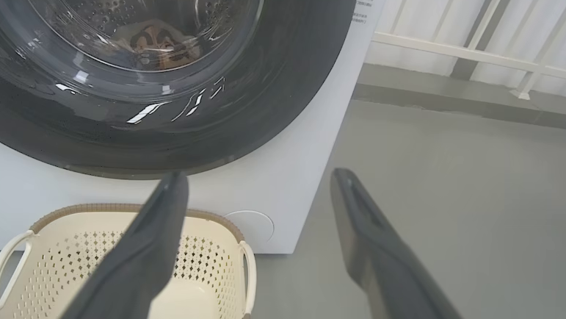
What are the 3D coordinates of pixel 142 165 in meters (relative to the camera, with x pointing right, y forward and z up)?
(-0.168, 0.426, -0.007)

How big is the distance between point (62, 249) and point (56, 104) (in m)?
0.213

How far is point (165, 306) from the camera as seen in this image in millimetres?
545

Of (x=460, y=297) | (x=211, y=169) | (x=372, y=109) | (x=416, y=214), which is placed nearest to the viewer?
(x=211, y=169)

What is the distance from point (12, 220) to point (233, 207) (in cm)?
30.7

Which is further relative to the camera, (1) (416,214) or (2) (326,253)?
(1) (416,214)

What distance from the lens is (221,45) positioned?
412 millimetres

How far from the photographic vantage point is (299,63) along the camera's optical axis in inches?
15.11

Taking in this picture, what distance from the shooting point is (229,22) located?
0.395m

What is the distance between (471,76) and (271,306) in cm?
146.3

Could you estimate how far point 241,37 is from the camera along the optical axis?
39.8 centimetres

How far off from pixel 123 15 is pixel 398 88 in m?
1.171

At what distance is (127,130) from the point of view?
409 millimetres

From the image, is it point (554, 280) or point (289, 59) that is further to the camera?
point (554, 280)

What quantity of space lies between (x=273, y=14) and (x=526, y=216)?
0.916m

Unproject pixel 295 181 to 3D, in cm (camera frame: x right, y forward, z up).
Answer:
(1.9, 54.8, -3.4)

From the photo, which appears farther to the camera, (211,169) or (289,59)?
(211,169)

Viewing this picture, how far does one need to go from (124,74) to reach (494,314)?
0.728 m

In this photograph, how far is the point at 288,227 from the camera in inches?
23.94

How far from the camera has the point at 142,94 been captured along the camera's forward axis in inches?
16.97

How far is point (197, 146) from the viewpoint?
0.427 meters

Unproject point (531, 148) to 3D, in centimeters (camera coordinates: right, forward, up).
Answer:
(89.1, 131.3, 3.8)

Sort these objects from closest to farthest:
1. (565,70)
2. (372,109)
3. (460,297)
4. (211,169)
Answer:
(211,169) → (460,297) → (372,109) → (565,70)
